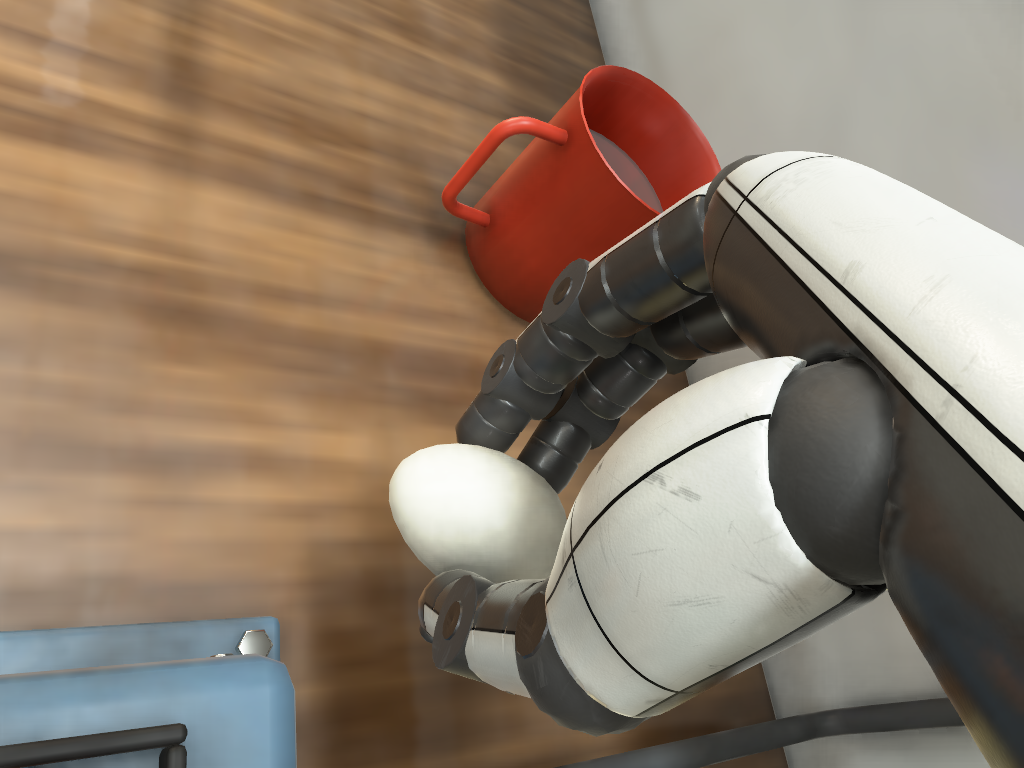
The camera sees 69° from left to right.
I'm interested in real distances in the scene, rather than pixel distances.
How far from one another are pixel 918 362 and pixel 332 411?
0.33 meters

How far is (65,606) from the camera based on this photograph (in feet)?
0.95

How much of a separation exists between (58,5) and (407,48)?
0.751ft

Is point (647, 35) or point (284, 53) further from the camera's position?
point (647, 35)

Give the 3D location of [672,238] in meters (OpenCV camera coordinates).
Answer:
(0.038, -0.035, 0.177)

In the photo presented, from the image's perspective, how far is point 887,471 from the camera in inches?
3.62

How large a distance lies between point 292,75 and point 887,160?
37.9 cm

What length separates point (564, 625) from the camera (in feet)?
0.43

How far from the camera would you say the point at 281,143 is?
0.45 meters

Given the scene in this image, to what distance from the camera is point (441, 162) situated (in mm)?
519

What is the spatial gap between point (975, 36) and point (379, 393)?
39.8 cm

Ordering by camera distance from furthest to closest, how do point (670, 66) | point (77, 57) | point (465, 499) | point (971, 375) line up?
1. point (670, 66)
2. point (77, 57)
3. point (465, 499)
4. point (971, 375)

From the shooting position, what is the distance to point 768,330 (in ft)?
0.41

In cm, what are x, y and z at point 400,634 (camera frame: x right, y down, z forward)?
(-5.4, 12.2, 36.1)

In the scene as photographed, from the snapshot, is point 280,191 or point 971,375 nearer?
point 971,375

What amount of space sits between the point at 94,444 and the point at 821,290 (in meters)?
0.31

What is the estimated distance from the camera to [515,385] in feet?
0.77

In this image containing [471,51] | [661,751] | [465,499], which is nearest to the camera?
[465,499]

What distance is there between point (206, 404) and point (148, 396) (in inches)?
1.00

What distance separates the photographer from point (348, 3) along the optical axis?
53.4 cm

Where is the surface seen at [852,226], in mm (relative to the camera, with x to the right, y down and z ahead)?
(53, -25, 116)

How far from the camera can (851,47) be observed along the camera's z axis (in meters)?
0.49

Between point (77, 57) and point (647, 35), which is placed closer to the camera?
point (77, 57)
